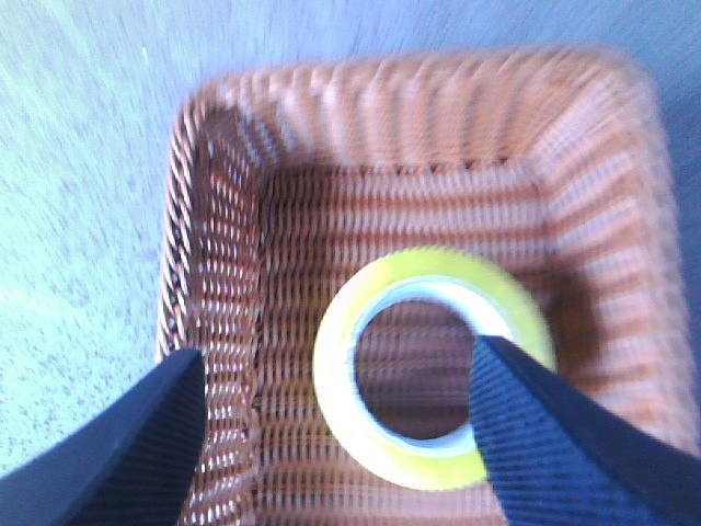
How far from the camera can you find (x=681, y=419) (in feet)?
0.81

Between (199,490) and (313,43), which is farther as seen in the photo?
(313,43)

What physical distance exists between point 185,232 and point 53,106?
17.7cm

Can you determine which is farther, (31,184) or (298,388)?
(31,184)

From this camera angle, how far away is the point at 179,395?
0.289ft

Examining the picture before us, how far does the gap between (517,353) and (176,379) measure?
0.191 feet

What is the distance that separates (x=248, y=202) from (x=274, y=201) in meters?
0.02

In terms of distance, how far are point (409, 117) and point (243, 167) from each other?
4.01 inches

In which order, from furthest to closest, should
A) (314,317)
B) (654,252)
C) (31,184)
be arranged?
(31,184) → (314,317) → (654,252)

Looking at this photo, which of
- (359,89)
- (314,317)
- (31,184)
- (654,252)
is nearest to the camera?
(654,252)

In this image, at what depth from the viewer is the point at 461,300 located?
0.28 m

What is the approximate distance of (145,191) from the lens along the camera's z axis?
0.35 meters

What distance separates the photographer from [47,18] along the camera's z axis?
0.39 m

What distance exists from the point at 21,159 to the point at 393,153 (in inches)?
9.81

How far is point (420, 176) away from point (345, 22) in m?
0.13

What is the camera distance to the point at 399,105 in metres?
0.30

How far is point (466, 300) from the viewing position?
0.28 metres

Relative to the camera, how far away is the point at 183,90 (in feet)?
1.22

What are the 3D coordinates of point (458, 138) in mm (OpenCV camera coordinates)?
(63, -59, 315)

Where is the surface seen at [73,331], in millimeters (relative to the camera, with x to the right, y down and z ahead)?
(-170, 57, 331)

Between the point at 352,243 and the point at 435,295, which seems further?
the point at 352,243

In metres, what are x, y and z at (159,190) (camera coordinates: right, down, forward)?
(-0.125, -0.032, 0.352)

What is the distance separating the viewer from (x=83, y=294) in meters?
0.34
